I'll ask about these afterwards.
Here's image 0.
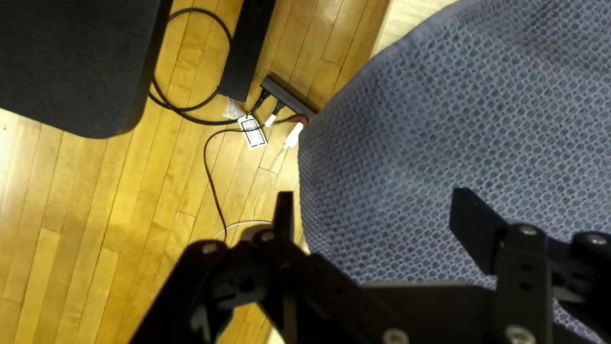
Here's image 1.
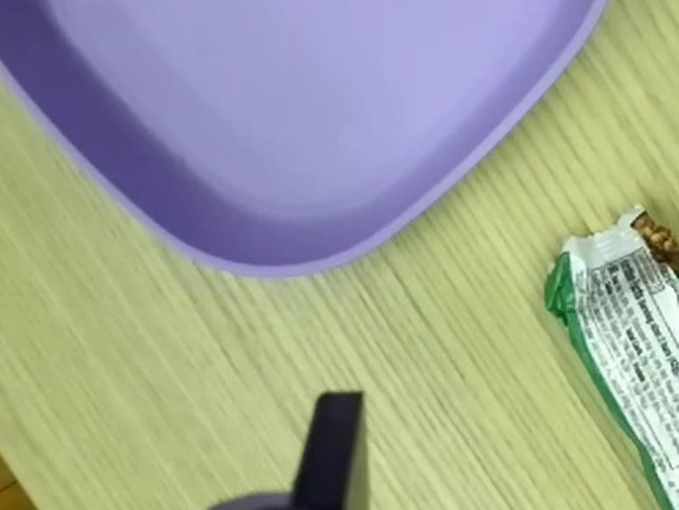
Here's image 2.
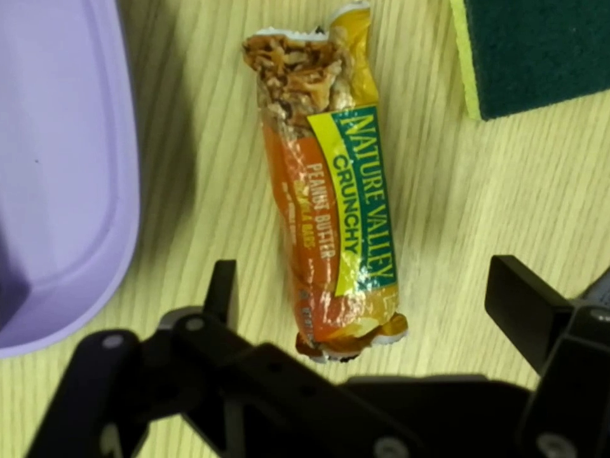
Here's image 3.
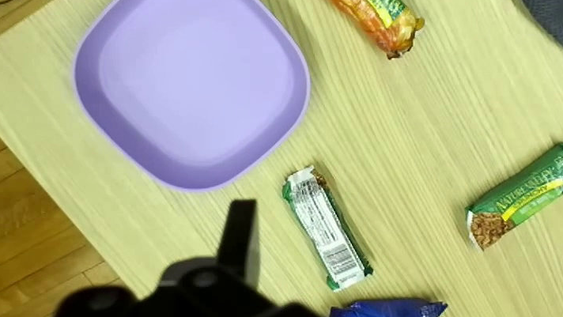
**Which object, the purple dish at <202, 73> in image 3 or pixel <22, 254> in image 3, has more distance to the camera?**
Pixel <22, 254> in image 3

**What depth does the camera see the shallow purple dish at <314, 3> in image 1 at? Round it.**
33 centimeters

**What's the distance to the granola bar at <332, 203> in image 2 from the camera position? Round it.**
16 centimeters

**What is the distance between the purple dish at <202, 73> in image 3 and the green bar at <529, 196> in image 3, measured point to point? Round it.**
33 centimeters

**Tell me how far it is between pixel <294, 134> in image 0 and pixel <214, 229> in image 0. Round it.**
36 centimeters

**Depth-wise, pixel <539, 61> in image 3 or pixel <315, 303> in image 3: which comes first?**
Pixel <539, 61> in image 3

